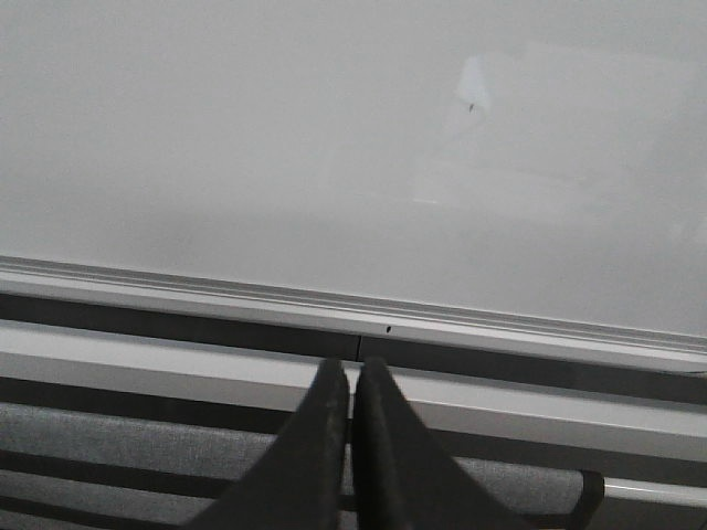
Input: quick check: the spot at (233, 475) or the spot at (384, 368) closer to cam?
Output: the spot at (384, 368)
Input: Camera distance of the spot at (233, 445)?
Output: 293mm
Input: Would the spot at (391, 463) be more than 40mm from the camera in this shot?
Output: yep
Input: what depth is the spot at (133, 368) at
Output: 279mm
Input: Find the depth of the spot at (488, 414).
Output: 273mm
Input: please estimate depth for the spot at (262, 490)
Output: 68mm
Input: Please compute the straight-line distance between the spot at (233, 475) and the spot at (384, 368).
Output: 235mm
